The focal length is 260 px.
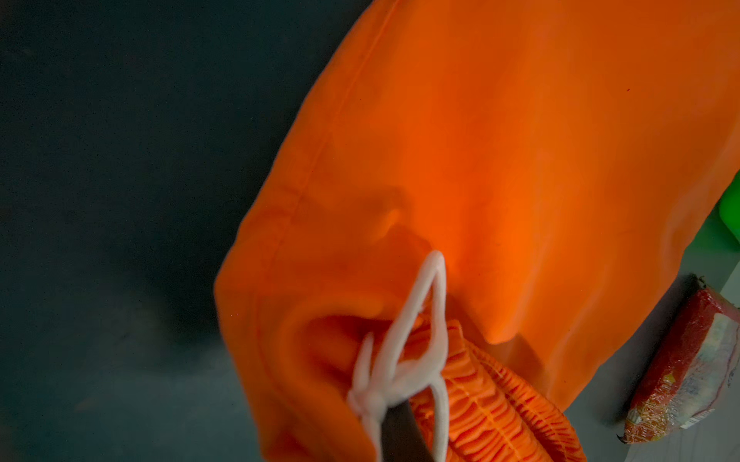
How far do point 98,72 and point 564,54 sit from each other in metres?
0.16

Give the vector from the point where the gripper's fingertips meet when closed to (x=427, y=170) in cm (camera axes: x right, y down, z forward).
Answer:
(2.2, -7.0, 0.1)

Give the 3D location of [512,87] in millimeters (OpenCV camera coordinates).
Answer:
(55, -50, 99)

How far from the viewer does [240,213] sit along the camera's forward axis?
0.08 meters

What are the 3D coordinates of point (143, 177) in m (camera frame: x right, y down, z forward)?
(-0.061, -0.012, 0.071)

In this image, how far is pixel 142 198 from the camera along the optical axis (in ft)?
0.24

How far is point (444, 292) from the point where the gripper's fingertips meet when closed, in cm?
4.2

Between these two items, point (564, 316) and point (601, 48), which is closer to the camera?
point (601, 48)

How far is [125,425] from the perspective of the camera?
87mm

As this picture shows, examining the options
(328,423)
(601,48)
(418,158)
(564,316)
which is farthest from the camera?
(564,316)

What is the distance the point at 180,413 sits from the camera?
9.4cm

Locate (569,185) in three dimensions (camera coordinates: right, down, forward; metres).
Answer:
(0.104, -0.020, 0.133)

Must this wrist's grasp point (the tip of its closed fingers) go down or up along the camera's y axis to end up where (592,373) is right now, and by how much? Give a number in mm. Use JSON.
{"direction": "down", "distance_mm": 65}

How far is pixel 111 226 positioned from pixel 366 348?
83 millimetres

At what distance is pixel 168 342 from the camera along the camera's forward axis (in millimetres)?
86

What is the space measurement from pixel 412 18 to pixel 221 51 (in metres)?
0.06

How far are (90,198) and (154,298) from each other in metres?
0.03

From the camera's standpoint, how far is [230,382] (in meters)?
0.10

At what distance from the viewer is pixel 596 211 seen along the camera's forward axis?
0.504 ft

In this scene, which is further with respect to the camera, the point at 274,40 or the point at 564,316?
the point at 564,316

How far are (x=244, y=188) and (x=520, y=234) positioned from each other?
115mm

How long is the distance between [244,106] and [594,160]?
0.560 ft

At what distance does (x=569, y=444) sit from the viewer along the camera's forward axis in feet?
0.48

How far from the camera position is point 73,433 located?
0.08 meters

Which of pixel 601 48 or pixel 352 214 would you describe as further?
pixel 601 48

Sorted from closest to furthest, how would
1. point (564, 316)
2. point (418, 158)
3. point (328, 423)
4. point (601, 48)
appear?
1. point (328, 423)
2. point (418, 158)
3. point (601, 48)
4. point (564, 316)

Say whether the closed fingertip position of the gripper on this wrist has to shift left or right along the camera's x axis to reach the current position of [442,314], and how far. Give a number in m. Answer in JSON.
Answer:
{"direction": "right", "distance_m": 0.030}
